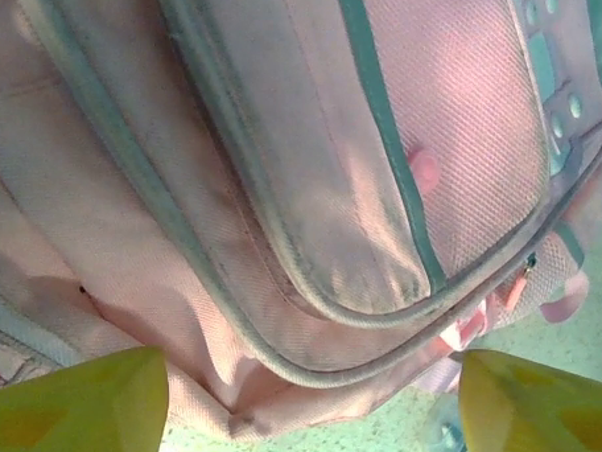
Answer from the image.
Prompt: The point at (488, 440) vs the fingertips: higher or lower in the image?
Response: Lower

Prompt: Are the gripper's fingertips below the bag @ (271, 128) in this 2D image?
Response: Yes

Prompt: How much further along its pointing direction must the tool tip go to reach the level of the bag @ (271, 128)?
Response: 5.6 cm

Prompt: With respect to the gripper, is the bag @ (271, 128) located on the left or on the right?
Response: Left

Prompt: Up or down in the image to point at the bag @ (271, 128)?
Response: Up

